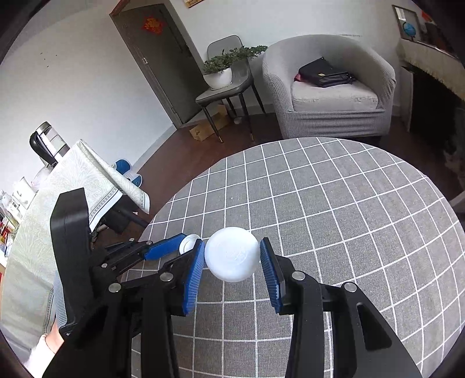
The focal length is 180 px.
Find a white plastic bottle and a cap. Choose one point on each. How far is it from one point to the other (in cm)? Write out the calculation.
White plastic bottle: at (232, 253), depth: about 11.8 cm
Cap: at (187, 244), depth: about 21.3 cm
Gap in the image plane: about 5.9 cm
Depth gap = 21.3 - 11.8 = 9.5 cm
Total distance = sqrt(gap in the image plane^2 + depth gap^2) = sqrt(5.9^2 + 9.5^2) = 11.2 cm
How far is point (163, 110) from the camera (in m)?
2.042
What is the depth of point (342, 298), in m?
0.061
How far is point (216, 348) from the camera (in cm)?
12.5
